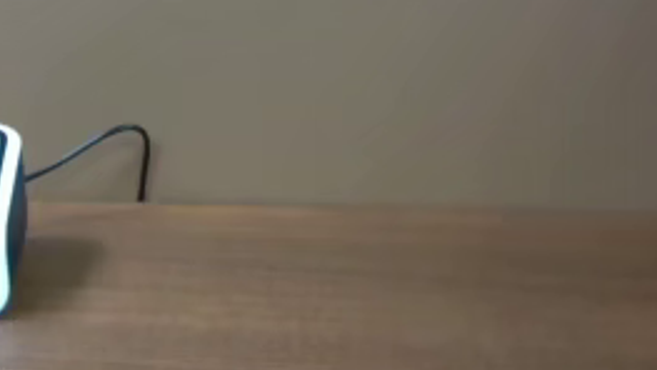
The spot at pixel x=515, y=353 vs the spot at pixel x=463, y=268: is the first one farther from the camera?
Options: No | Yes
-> No
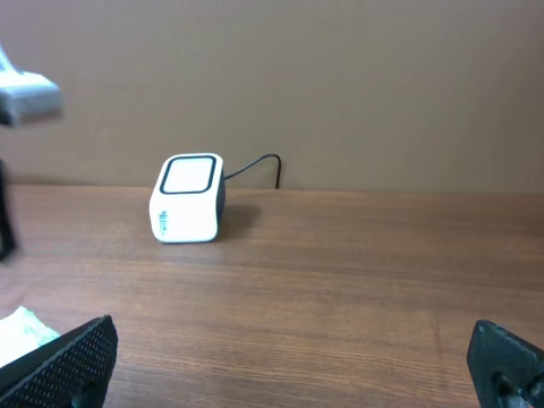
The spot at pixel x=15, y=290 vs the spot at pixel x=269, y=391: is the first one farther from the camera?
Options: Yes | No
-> Yes
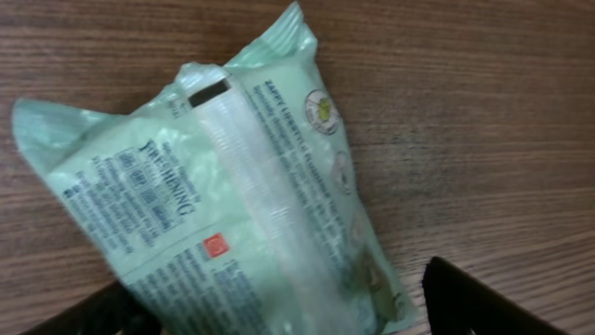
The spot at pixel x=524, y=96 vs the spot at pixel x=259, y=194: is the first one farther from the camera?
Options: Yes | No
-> Yes
